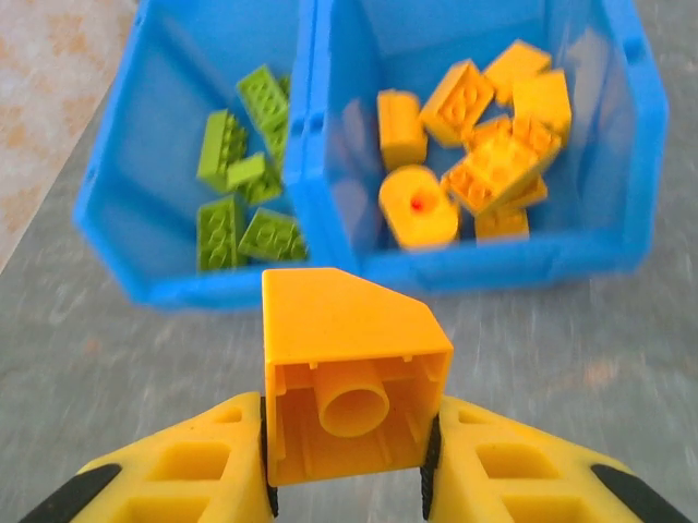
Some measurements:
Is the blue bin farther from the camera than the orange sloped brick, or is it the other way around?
blue bin
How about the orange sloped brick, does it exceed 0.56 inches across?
Yes
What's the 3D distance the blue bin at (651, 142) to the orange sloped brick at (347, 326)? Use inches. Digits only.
6
